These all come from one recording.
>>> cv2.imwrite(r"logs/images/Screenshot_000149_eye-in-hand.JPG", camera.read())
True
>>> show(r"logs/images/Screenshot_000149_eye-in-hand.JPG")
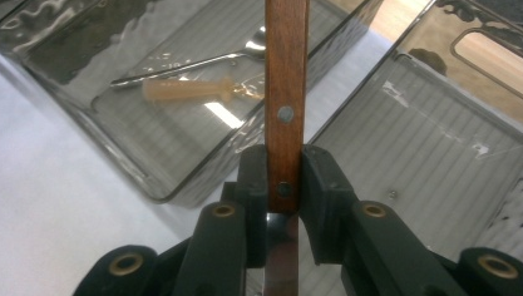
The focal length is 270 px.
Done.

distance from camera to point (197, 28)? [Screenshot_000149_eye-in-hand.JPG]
28.5 centimetres

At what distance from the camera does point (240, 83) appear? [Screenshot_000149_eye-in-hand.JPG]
26.5 centimetres

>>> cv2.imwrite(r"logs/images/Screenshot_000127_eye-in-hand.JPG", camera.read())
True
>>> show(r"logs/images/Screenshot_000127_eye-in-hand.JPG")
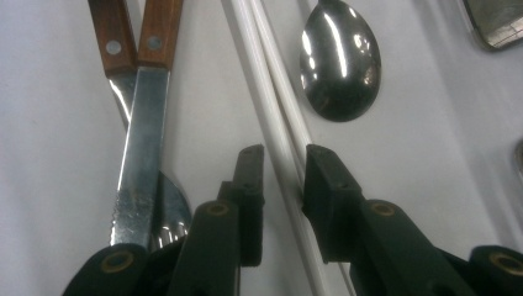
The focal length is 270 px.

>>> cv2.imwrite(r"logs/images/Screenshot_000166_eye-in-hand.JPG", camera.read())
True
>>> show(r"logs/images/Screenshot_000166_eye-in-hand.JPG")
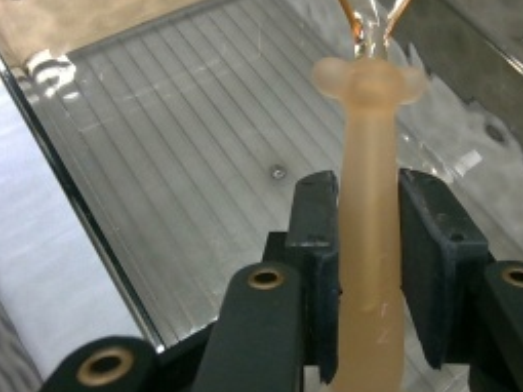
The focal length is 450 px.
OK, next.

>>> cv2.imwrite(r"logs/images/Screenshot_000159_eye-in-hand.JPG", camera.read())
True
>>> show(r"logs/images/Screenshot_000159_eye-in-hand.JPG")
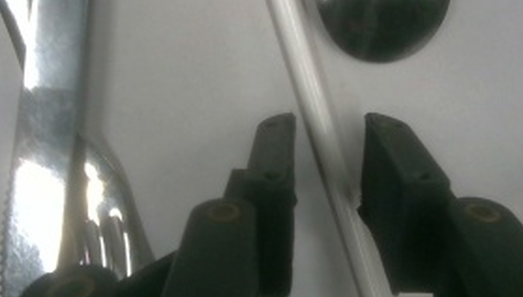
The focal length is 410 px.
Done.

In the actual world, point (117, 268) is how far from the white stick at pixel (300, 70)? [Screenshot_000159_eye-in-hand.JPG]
7.3 centimetres

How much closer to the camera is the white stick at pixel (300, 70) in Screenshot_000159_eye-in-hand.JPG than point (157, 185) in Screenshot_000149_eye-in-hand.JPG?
13.0 centimetres

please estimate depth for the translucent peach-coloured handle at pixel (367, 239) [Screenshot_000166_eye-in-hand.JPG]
8.6 centimetres

